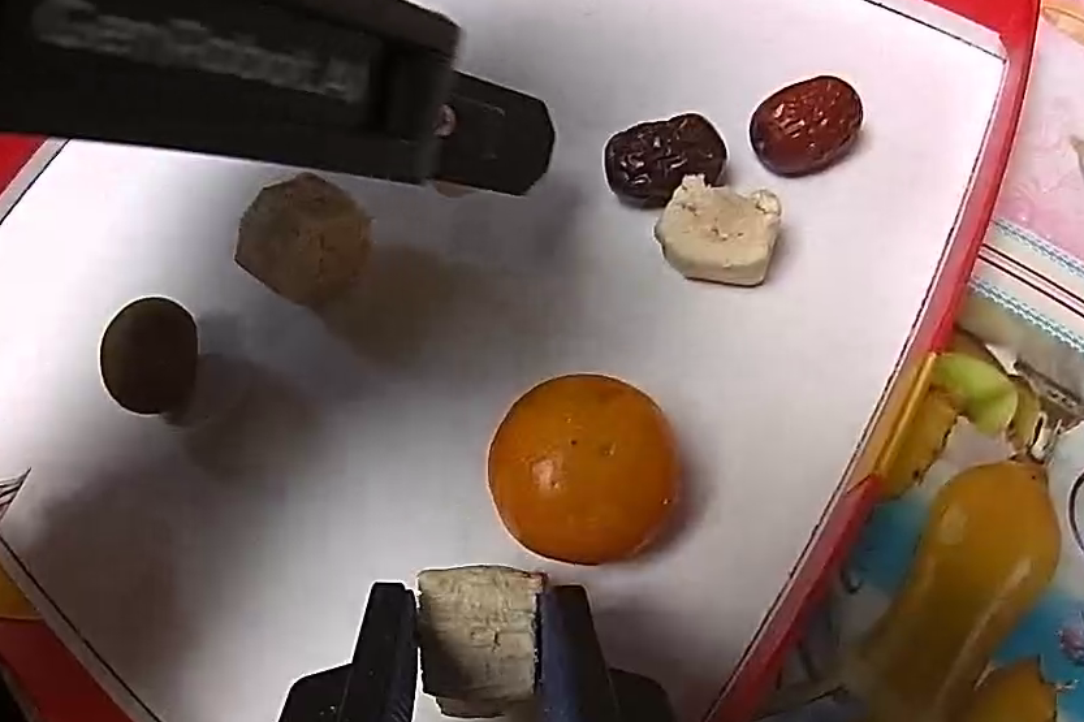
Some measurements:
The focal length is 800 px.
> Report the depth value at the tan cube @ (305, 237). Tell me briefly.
The range from the camera to the tan cube @ (305, 237) is 16.0 cm.
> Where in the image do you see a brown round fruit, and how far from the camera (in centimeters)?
(149, 354), 16.5 cm
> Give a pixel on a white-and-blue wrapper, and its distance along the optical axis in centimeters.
No white-and-blue wrapper in view, so I can't say.
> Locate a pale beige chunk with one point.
(478, 640)
